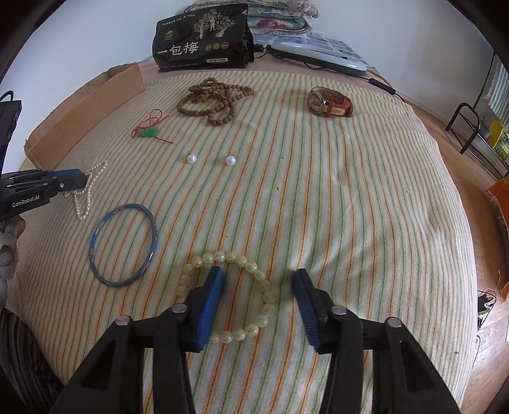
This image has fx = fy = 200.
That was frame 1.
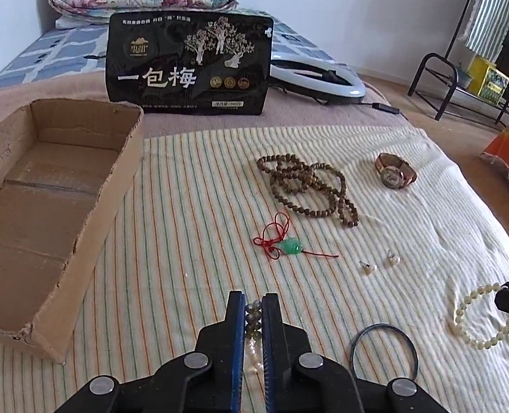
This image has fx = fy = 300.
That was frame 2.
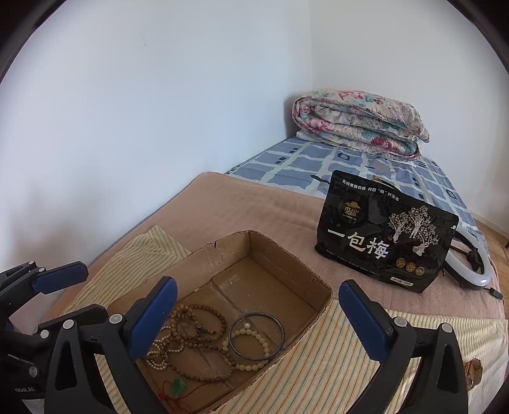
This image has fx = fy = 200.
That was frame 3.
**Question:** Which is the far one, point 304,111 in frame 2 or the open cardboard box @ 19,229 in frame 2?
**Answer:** Point 304,111 in frame 2.

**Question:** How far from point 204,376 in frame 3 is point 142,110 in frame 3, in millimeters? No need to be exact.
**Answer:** Approx. 516mm.

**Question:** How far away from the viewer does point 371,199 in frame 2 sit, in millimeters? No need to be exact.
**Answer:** Approx. 356mm.

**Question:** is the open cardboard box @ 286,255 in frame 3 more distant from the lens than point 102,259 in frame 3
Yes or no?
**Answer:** No.

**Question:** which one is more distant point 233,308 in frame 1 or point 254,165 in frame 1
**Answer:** Point 254,165 in frame 1.

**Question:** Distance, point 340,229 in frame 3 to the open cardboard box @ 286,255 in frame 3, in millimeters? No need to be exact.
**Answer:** Approx. 108mm.

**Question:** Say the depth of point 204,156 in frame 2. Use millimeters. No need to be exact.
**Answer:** Approx. 354mm.

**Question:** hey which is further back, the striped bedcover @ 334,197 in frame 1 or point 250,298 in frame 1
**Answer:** The striped bedcover @ 334,197 in frame 1.

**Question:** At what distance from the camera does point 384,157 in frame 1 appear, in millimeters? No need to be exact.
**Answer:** Approx. 173mm.

